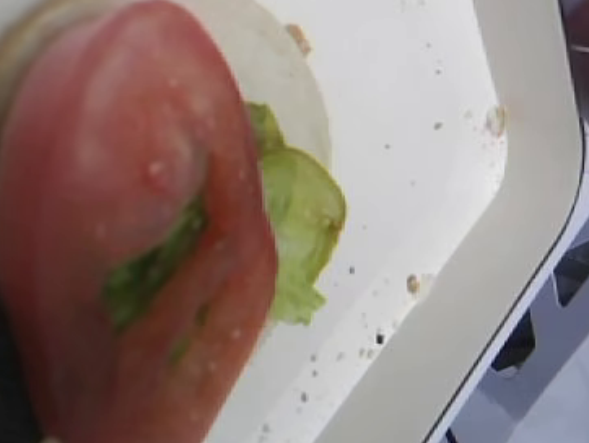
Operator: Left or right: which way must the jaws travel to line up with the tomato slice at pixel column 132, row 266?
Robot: left
